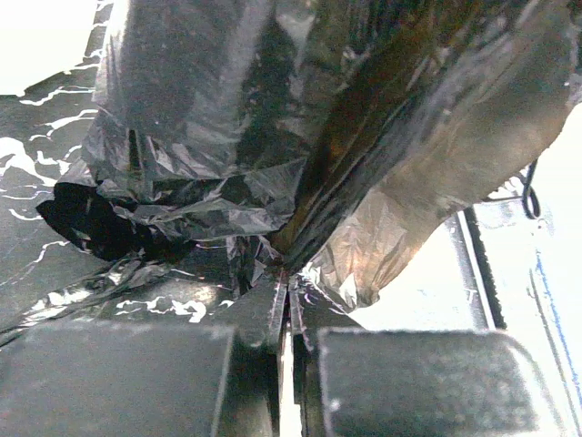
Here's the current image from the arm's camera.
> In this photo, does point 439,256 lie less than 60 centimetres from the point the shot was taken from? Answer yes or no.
Yes
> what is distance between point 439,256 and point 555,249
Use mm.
About 139 millimetres
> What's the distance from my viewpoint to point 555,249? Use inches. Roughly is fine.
About 14 inches
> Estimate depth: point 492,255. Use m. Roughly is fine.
About 0.34 metres
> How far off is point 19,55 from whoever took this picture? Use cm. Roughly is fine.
About 25 centimetres
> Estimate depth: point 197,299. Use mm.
About 260 millimetres
